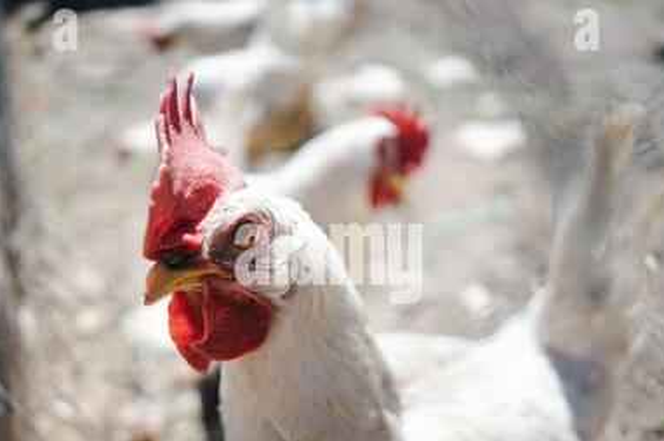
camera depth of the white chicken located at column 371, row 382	0.564 metres.
